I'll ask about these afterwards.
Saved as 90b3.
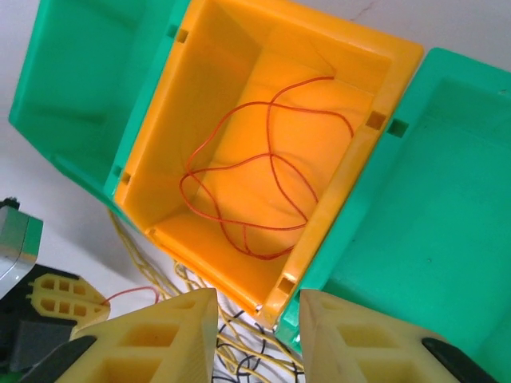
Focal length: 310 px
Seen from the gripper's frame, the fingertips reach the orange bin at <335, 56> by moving 2 inches to the right, 2 inches up and 4 inches forward.
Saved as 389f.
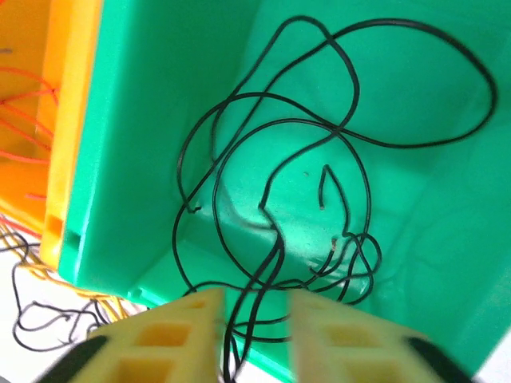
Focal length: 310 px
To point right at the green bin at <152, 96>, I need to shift 1 inch to the left and 2 inches up.
